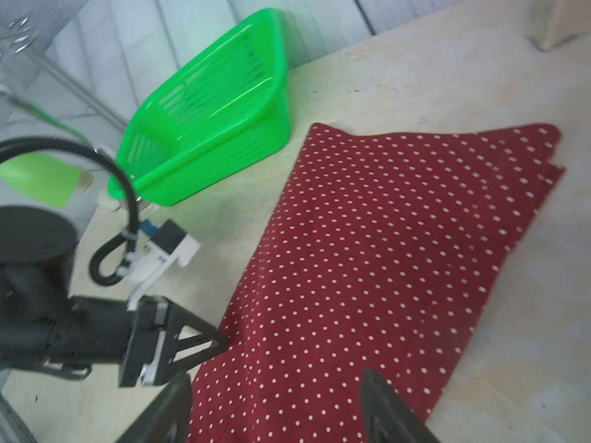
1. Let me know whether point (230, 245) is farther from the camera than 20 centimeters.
Yes.
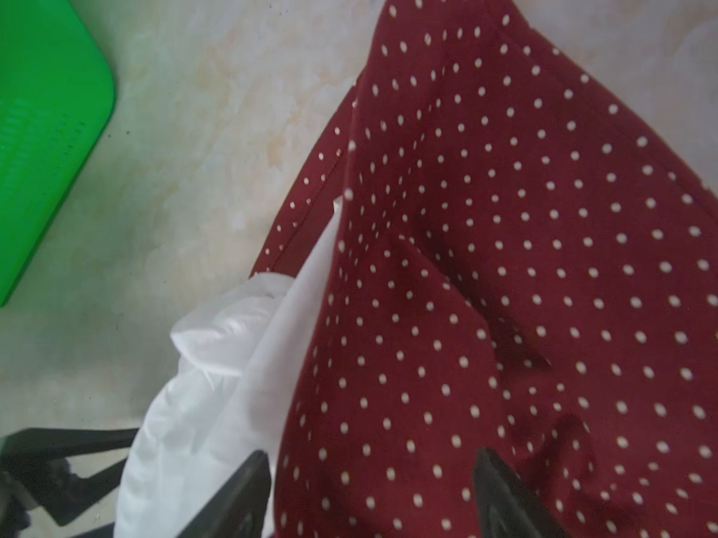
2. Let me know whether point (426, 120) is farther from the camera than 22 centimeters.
No.
